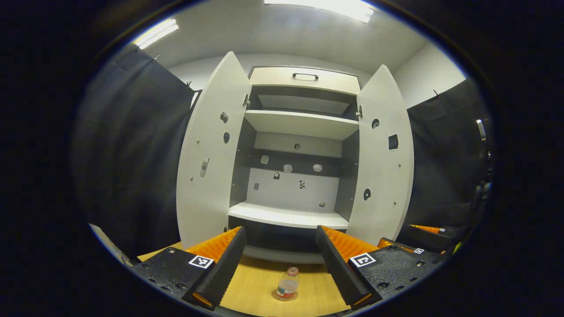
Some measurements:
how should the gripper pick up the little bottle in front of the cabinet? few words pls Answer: gently, around its sides, keeping it upright
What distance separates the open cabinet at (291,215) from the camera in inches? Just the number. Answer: 20.8
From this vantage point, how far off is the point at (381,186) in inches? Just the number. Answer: 11.1
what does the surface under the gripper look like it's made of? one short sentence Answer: It looks like light, yellowish wood.
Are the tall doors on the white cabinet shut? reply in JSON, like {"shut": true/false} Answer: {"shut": false}
